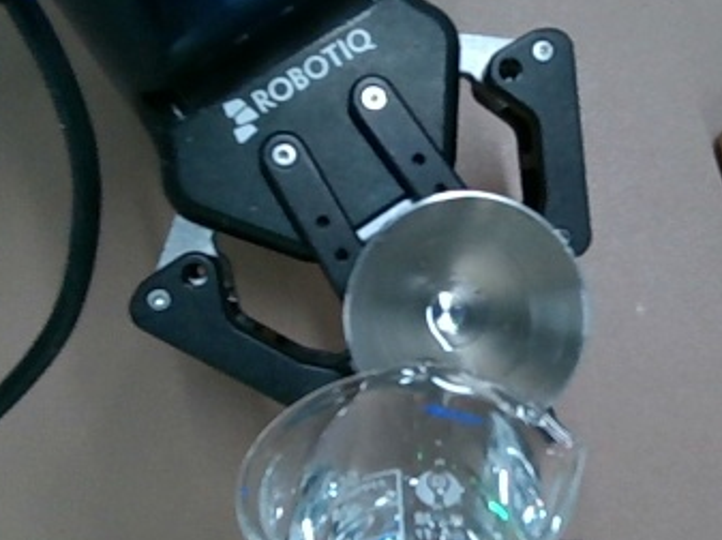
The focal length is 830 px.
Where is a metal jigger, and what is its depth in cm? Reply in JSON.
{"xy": [465, 286], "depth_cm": 16.3}
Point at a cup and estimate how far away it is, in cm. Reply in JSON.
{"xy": [408, 496], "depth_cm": 13.6}
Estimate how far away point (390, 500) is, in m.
0.14
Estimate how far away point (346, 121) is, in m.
0.19
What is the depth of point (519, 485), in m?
0.14
